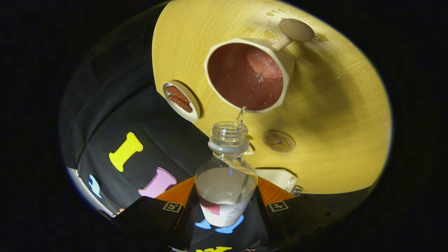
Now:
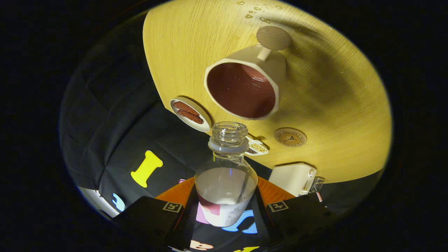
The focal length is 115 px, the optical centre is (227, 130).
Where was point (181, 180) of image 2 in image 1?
[158, 169]
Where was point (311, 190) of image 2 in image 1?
hidden
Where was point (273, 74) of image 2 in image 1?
[285, 65]
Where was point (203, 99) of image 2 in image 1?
[197, 87]
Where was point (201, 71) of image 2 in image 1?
[202, 57]
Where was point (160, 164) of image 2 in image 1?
[140, 149]
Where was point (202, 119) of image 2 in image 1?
[192, 107]
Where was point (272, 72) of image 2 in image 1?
[285, 64]
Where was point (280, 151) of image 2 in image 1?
[265, 154]
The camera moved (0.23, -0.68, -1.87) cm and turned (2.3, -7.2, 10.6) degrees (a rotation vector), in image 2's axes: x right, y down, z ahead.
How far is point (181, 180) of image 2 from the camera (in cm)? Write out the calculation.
In image 1: (158, 169)
Lens distortion: too large to triangulate
Estimated depth ≈ 59.1 cm
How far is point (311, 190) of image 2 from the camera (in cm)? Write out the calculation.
In image 1: hidden, so can't triangulate
Estimated depth ≈ 39.0 cm
